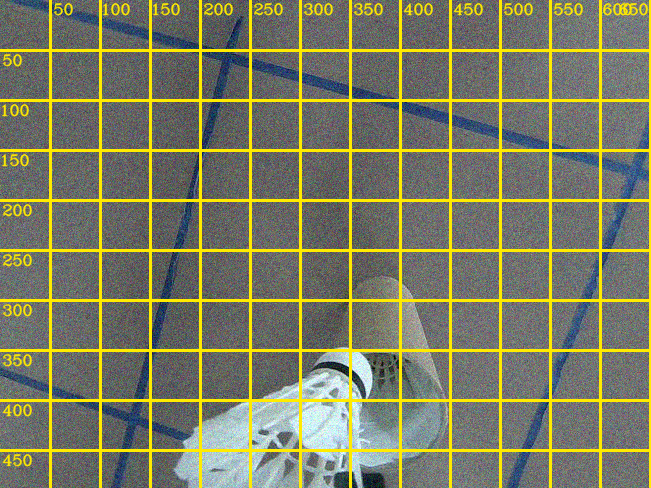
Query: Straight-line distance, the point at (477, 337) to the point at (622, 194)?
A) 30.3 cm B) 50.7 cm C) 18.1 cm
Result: C)
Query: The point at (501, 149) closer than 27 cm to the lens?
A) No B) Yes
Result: A)
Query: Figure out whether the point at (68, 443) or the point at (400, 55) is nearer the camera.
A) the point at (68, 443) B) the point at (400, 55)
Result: B)
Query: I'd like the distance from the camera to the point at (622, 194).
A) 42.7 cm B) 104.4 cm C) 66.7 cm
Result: A)
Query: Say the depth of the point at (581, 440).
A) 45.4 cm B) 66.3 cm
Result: A)
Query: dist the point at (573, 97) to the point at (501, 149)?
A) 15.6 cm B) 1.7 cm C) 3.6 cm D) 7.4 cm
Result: D)
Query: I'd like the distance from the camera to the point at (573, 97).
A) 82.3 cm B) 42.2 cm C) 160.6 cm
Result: B)
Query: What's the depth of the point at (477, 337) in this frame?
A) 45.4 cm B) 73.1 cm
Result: A)
